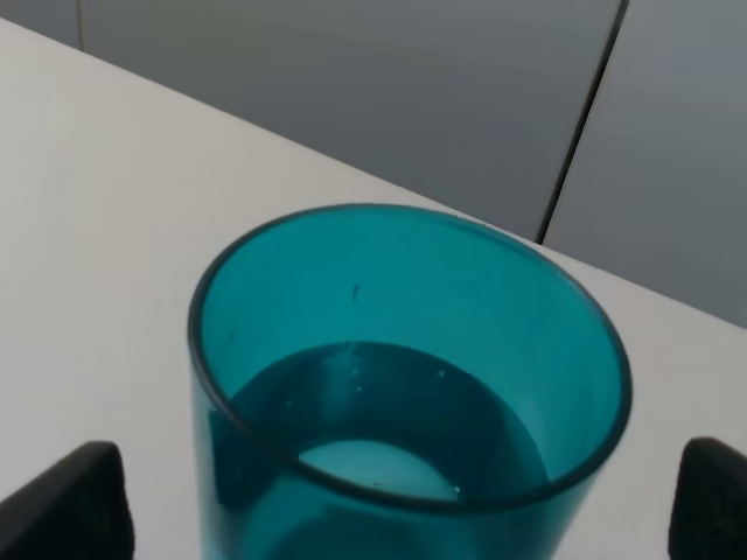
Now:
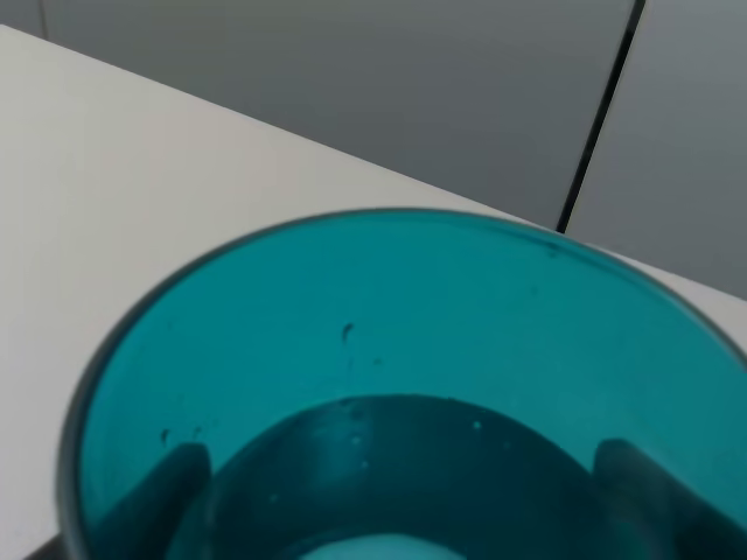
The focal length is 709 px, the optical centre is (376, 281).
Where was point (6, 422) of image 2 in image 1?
[42, 368]
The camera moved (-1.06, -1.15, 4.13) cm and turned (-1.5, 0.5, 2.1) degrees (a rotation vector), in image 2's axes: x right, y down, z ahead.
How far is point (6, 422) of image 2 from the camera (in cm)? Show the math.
Same point in image 1: (42, 368)
Lens distortion: small
Without the rotation = (42, 368) rotated by (1.5, -0.5, -2.1) degrees = (39, 362)
Parallax in y = 362 - 422 = -60 px
Pixels from centre = 362 - 281 = 81 px
Depth = (focal length * move down - pixels from centre * move ahead) / parallax = (709 * (-1.15) - 81 * 4.13) / (-60) = (-815.35 - 334.53) / (-60) = -1149.88 / (-60) = 19.2 cm
